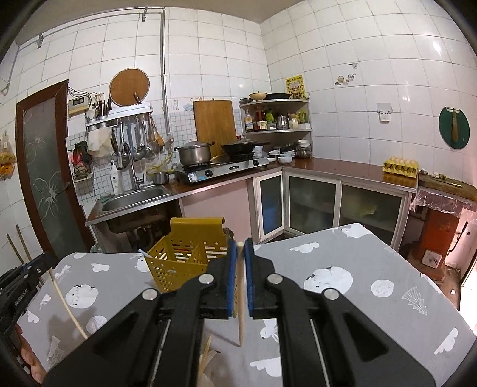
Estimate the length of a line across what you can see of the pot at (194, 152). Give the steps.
Physical size ≈ 17.0 cm
Edges: (193, 141), (197, 164)
Size in pixels = √((197 - 193)² + (164 - 141)²) = 23 px
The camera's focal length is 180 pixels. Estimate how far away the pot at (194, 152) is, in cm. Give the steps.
Distance from the camera = focal length · physical size / size in pixels = 180 · 17.0 / 23 = 133.0 cm
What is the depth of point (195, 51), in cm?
140.5
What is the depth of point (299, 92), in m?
1.739
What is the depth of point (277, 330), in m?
0.242
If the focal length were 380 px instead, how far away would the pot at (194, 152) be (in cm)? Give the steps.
Distance from the camera = focal length · physical size / size in pixels = 380 · 17.0 / 23 = 280.9 cm
